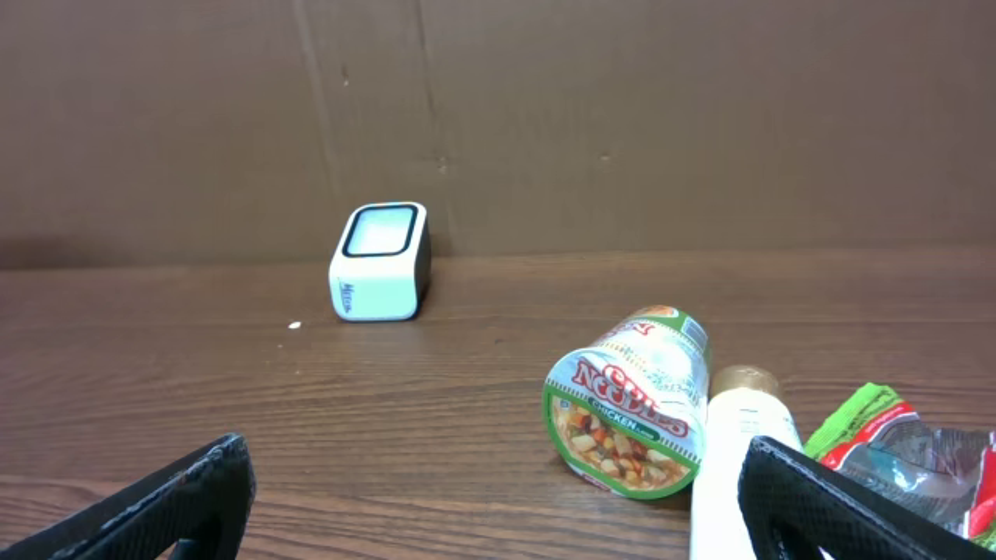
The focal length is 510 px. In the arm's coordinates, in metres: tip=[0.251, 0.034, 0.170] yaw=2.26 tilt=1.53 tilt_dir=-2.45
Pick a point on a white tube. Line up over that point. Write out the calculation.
White tube: pixel (722, 483)
Where the gripper would land: below the picture
Offset right in the picture ≈ 0.105 m
Offset up in the picture ≈ 0.115 m
Picture right, in the arm's axes = (cos(yaw), sin(yaw)) = (cos(2.26), sin(2.26)) = (-0.636, 0.772)
Picture up, in the arm's axes = (-sin(yaw), cos(yaw)) = (-0.772, -0.636)
Move = offset right × picture right + offset up × picture up = 0.105 × (-0.636, 0.772) + 0.115 × (-0.772, -0.636) = (-0.156, 0.008) m
Goal = tip + move = (0.251, 0.034) + (-0.156, 0.008) = (0.095, 0.042) m
Distance to move = √((-0.156)² + 0.008²) = 0.156 m
Lined up before the move (within 0.02 m)? 0.156 ≥ 0.02, so no
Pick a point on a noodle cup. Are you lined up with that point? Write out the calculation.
Noodle cup: pixel (632, 400)
Where the gripper would land: below the picture
Offset right in the picture ≈ 0.064 m
Offset up in the picture ≈ 0.145 m
Picture right, in the arm's axes = (cos(yaw), sin(yaw)) = (cos(2.26), sin(2.26)) = (-0.636, 0.772)
Picture up, in the arm's axes = (-sin(yaw), cos(yaw)) = (-0.772, -0.636)
Move = offset right × picture right + offset up × picture up = 0.064 × (-0.636, 0.772) + 0.145 × (-0.772, -0.636) = (-0.153, -0.043) m
Goal = tip + move = (0.251, 0.034) + (-0.153, -0.043) = (0.098, -0.009) m
Distance to move = √((-0.153)² + (-0.043)²) = 0.159 m
Lined up (within 0.02 m)? 0.159 ≥ 0.02, so no
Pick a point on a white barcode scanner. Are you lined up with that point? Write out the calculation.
White barcode scanner: pixel (382, 260)
Where the gripper would land: below the picture
Offset right in the picture ≈ -0.125 m
Offset up in the picture ≈ 0.386 m
Picture right, in the arm's axes = (cos(yaw), sin(yaw)) = (cos(2.26), sin(2.26)) = (-0.636, 0.772)
Picture up, in the arm's axes = (-sin(yaw), cos(yaw)) = (-0.772, -0.636)
Move = offset right × picture right + offset up × picture up = -0.125 × (-0.636, 0.772) + 0.386 × (-0.772, -0.636) = (-0.218, -0.342) m
Goal = tip + move = (0.251, 0.034) + (-0.218, -0.342) = (0.033, -0.308) m
Distance to move = √((-0.218)² + (-0.342)²) = 0.406 m
Lined up (within 0.02 m)? 0.406 ≥ 0.02, so no
